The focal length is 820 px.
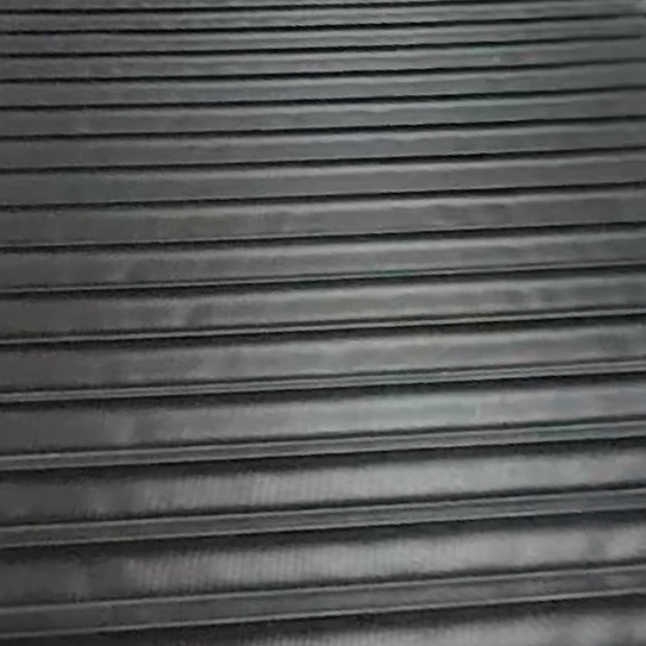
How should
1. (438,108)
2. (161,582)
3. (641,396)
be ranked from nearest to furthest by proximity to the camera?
1. (161,582)
2. (641,396)
3. (438,108)

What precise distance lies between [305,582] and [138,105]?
42.5cm

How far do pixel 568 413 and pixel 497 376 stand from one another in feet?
0.151

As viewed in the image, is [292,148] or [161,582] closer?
[161,582]

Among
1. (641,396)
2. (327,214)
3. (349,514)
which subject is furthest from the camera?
(327,214)

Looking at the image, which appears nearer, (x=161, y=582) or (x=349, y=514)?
(x=161, y=582)

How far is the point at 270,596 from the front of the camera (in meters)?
0.437

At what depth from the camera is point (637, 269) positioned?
0.613 metres

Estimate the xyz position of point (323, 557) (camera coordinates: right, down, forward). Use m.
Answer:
(-0.002, 0.124, 0.457)

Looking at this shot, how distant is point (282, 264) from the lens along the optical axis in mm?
579

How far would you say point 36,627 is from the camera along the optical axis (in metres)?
0.411

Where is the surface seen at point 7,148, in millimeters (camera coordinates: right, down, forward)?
(-257, -143, 632)

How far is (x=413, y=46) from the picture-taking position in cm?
78.2

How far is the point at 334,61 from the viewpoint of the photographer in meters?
0.757

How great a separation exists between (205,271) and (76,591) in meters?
0.229

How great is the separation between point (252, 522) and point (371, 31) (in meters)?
0.533

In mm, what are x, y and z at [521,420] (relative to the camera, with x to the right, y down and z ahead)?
(119, 57, 523)

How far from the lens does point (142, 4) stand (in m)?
0.781

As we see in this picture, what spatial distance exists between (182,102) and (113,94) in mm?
61

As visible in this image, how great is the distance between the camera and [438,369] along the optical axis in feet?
1.761

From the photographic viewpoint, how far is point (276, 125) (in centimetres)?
69.3

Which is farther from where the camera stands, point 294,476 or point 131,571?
point 294,476

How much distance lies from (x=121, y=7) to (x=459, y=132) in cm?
35.8
